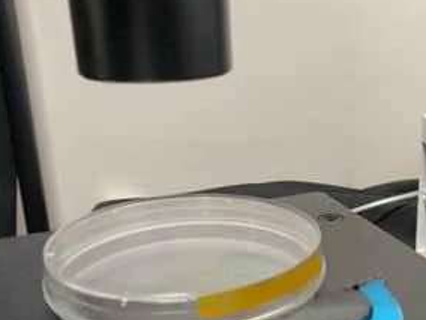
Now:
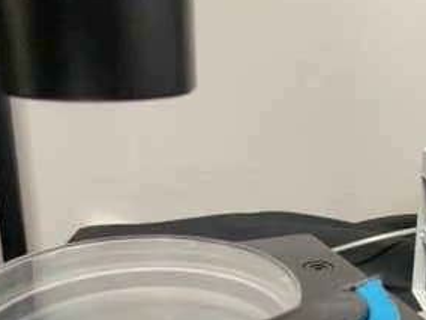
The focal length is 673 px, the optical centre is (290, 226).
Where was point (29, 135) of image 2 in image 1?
[47, 117]
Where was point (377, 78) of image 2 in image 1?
[378, 49]
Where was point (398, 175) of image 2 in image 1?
[398, 139]
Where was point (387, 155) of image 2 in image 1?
[390, 123]
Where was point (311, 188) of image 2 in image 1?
[317, 158]
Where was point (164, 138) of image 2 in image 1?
[174, 115]
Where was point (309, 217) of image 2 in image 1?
[317, 185]
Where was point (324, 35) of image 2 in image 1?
[325, 8]
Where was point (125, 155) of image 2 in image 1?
[138, 132]
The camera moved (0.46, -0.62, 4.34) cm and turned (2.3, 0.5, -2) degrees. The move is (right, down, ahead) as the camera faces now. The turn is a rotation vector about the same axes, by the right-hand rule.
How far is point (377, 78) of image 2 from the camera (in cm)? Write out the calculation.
Match in image 1: (378, 49)
Lens distortion: small
Without the rotation = (378, 49) rotated by (-2.3, -0.5, 2) degrees = (377, 81)
Disparity in y = 81 - 78 = 3 px, too small to triangulate
Depth by eye ~ 100.1 cm
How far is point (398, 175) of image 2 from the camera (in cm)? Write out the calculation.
Match in image 1: (398, 139)
Lens distortion: small
Without the rotation = (398, 139) rotated by (-2.3, -0.5, 2) degrees = (394, 170)
Disparity in y = 170 - 175 = -5 px, too small to triangulate
Depth by eye ~ 105.5 cm
